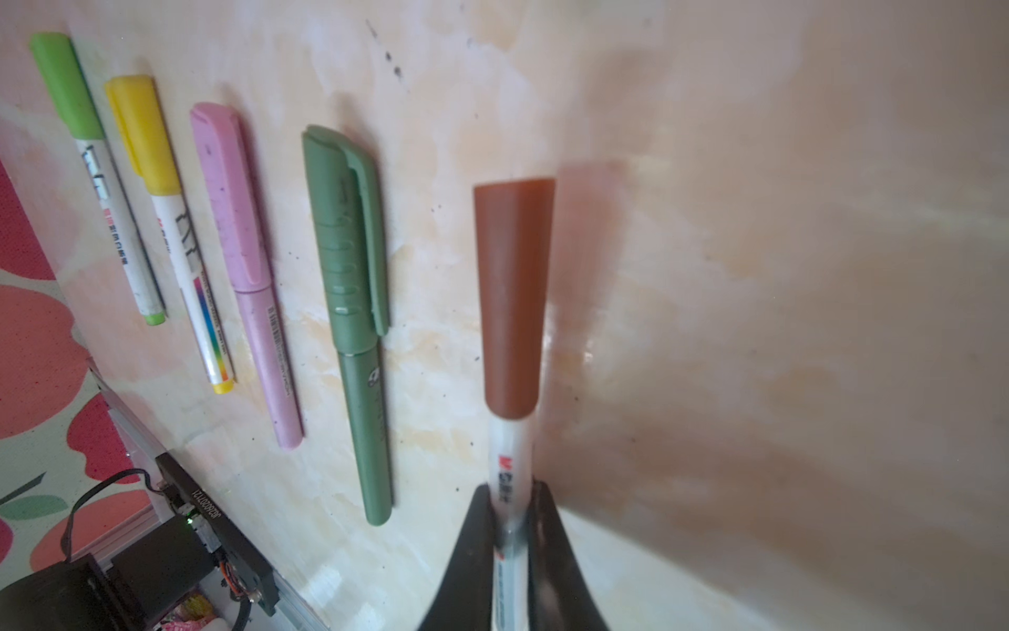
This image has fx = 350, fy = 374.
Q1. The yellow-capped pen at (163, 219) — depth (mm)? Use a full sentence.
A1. From the lens, the yellow-capped pen at (163, 219) is about 153 millimeters away.

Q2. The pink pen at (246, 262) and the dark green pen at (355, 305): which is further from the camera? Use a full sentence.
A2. When the pink pen at (246, 262) and the dark green pen at (355, 305) are compared by camera distance, the farther is the pink pen.

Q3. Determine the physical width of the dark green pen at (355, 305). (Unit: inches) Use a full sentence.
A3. The width of the dark green pen at (355, 305) is 0.7 inches.

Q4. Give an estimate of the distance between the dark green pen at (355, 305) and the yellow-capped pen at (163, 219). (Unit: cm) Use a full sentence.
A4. Measured in 3D, the distance from the dark green pen at (355, 305) to the yellow-capped pen at (163, 219) is 12.4 centimeters.

